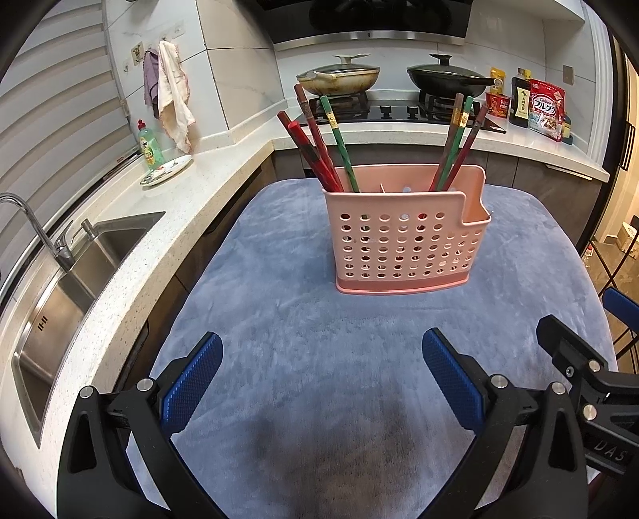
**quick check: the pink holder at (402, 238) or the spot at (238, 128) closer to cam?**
pink holder at (402, 238)

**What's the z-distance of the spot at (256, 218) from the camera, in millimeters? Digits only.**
468

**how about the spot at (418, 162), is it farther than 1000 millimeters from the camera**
Nope.

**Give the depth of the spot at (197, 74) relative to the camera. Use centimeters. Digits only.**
53.8

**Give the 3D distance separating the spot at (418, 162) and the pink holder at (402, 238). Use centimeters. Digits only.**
52.9

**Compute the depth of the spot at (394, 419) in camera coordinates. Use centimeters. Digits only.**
19.6

